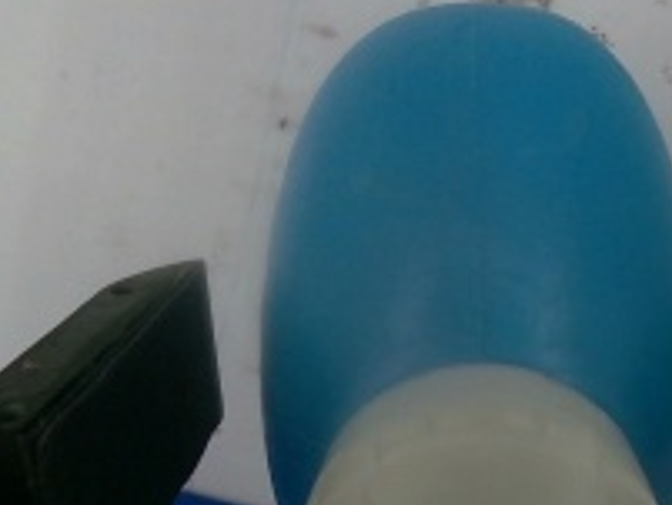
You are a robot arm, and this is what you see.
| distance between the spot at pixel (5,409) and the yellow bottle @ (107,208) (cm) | not in the image |
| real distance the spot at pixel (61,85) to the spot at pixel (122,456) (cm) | 20.1 |
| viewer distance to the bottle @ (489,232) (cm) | 7.1 |
